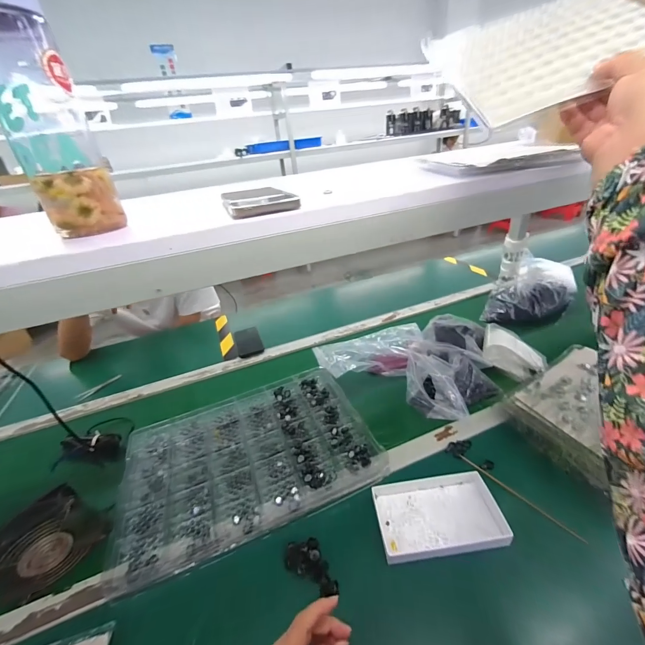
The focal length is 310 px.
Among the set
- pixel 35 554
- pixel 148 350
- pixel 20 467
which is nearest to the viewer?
pixel 35 554

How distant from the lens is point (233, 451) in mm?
620

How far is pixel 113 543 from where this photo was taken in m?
0.474

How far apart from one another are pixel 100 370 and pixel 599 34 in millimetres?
1365

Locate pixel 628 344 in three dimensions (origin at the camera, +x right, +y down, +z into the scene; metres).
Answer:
(0.210, 0.015, 0.215)

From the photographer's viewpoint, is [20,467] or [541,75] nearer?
[541,75]

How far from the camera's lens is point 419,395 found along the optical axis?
2.176 feet

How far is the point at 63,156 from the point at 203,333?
1061 mm

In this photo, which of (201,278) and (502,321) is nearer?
(201,278)

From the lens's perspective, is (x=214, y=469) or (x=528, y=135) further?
(x=528, y=135)

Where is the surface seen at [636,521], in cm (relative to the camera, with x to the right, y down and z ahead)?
(18.0, 11.4, 17.9)

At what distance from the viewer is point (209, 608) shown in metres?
0.403

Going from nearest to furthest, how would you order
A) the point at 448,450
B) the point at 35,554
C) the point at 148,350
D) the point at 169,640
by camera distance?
the point at 169,640 → the point at 35,554 → the point at 448,450 → the point at 148,350

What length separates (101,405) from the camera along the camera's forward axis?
0.803 metres

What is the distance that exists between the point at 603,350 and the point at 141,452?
2.402ft

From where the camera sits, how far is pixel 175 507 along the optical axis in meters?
0.519

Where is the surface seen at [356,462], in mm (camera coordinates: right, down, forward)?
(61, 250, 556)

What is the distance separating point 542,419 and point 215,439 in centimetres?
61.6

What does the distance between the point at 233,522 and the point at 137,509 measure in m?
0.170

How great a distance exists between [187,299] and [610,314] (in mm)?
1165

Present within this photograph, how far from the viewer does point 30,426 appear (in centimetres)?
78.4

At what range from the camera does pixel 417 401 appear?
67.2cm

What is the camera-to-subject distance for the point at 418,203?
0.381 meters
